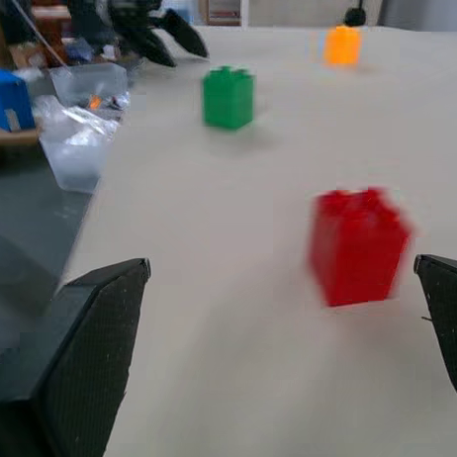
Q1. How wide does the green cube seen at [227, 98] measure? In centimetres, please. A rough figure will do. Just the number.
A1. 4

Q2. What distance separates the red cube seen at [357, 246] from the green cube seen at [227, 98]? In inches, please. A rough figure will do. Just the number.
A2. 8

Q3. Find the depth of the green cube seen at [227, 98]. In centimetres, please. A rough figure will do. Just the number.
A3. 30

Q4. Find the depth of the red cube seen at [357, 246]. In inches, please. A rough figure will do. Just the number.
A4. 6

